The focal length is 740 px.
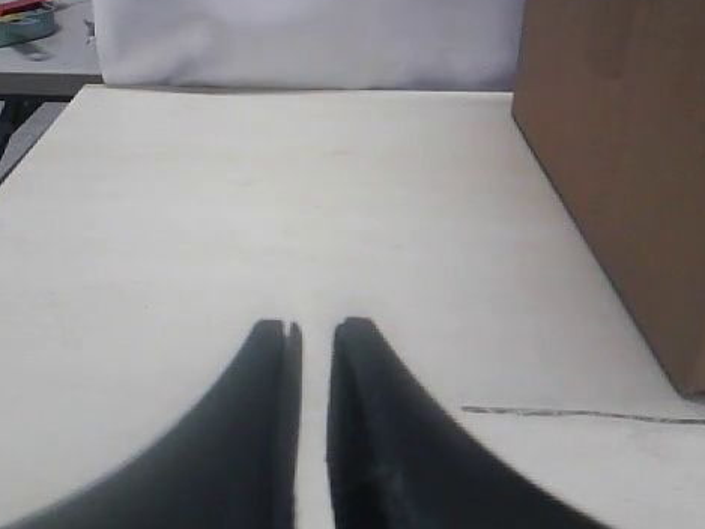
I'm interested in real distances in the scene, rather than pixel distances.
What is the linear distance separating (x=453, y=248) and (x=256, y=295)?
0.129 meters

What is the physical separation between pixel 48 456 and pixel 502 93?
491mm

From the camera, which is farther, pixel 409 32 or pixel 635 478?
pixel 409 32

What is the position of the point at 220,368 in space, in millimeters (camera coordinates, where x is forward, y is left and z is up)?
(385, 68, -54)

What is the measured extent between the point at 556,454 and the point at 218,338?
179mm

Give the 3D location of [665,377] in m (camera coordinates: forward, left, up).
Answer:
(0.382, -0.154, -0.055)

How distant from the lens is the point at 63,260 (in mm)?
459

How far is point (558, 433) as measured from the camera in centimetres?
35.4

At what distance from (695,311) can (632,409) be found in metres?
0.055

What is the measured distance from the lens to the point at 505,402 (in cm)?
36.9

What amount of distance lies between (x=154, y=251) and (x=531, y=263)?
0.773ft

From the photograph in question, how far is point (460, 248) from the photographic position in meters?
0.472

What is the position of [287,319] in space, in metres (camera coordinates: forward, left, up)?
(0.416, 0.036, -0.031)

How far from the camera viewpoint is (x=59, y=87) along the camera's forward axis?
0.722 meters

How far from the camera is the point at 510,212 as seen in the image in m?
0.506

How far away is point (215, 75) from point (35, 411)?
15.41 inches

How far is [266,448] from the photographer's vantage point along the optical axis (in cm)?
7.7

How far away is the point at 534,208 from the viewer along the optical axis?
20.13 inches

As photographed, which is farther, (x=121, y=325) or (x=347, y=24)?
(x=347, y=24)

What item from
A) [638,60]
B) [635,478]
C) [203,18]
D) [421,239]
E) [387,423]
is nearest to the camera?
[387,423]

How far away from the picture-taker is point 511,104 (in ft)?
2.131

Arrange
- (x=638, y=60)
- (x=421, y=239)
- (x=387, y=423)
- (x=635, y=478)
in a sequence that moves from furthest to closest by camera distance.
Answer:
(x=421, y=239) → (x=638, y=60) → (x=635, y=478) → (x=387, y=423)

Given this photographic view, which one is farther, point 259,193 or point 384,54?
point 384,54
